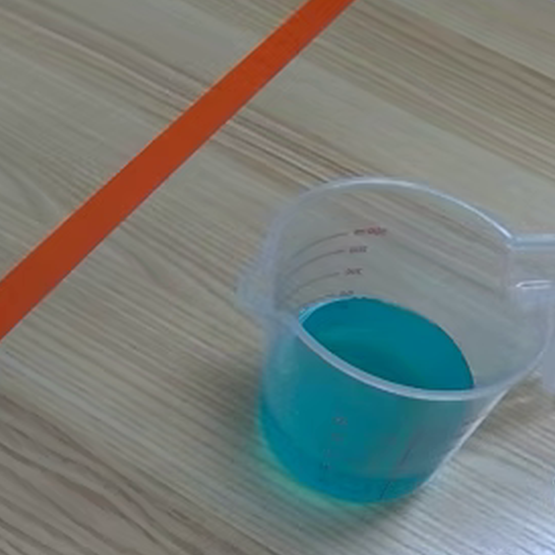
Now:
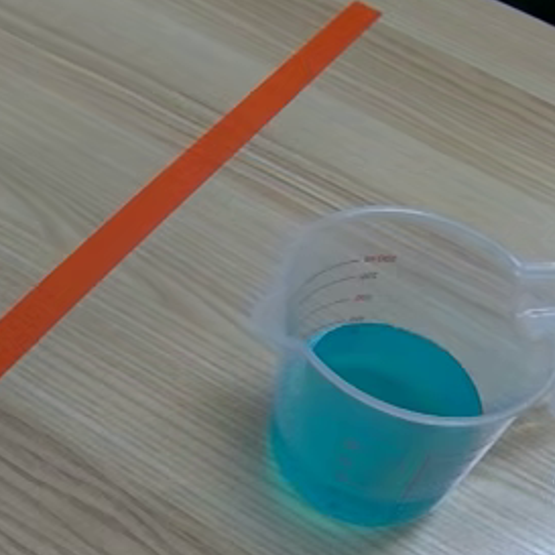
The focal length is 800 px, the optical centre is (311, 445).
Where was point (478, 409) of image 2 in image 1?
[469, 383]
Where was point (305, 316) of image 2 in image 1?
[294, 290]
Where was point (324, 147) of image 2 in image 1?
[313, 119]
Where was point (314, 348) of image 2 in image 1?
[303, 323]
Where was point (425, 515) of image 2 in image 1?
[416, 491]
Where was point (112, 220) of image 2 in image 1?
[98, 194]
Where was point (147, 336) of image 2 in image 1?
[134, 312]
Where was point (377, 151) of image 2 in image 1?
[366, 123]
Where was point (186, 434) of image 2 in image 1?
[174, 411]
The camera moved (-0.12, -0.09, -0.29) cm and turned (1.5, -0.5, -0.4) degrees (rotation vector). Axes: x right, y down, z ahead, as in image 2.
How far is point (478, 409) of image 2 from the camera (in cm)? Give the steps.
In image 1: (469, 383)
Lens distortion: small
Corrected for the turn = (469, 383) rotated by (-1.5, 0.5, 0.4) degrees = (476, 405)
Shift in y = 405 - 409 = -4 px, too small to triangulate
Depth by eye: about 29.8 cm
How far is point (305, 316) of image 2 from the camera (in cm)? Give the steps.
In image 1: (294, 290)
Lens distortion: small
Corrected for the turn = (294, 290) rotated by (-1.5, 0.5, 0.4) degrees = (302, 312)
Shift in y = 312 - 316 = -4 px, too small to triangulate
Depth by eye: about 28.7 cm
